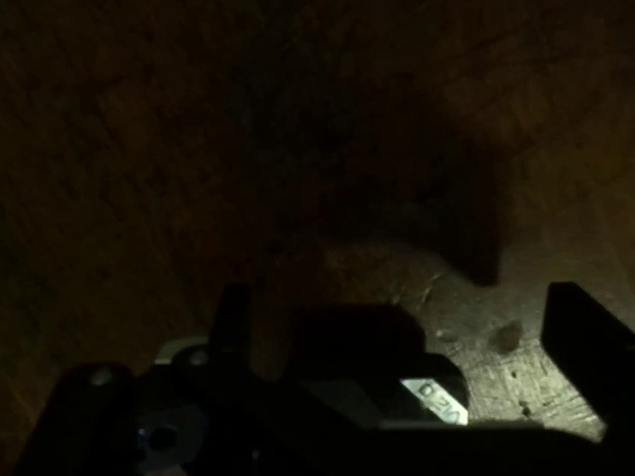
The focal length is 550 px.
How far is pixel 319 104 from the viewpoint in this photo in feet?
0.544

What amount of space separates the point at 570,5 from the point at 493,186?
57 mm

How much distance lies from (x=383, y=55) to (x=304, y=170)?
4.2 centimetres

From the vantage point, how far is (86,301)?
174 mm

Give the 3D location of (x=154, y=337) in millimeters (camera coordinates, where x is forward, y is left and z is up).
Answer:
(178, 54, -33)

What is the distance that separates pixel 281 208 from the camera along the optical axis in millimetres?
171

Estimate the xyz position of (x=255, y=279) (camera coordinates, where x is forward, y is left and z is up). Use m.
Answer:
(0.176, 0.020, -0.013)

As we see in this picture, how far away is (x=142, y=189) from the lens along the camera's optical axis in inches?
6.61

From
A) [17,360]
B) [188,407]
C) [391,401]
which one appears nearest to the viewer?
[188,407]

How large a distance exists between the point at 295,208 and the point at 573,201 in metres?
0.088

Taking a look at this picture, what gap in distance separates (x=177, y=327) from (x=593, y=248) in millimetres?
137

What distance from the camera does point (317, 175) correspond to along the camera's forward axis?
0.170 metres

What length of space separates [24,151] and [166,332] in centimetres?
7.1

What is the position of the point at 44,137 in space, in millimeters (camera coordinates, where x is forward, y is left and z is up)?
(163, 83, 31)

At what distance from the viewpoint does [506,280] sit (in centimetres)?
18.1

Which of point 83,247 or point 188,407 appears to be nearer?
point 188,407

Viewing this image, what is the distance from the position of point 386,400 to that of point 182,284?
7.2cm

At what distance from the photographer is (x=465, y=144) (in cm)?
17.1

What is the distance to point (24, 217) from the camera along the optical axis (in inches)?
6.61

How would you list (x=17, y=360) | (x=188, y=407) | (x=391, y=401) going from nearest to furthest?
(x=188, y=407), (x=391, y=401), (x=17, y=360)

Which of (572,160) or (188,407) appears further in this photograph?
(572,160)

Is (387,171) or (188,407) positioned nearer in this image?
(188,407)

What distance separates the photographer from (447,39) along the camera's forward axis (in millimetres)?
165
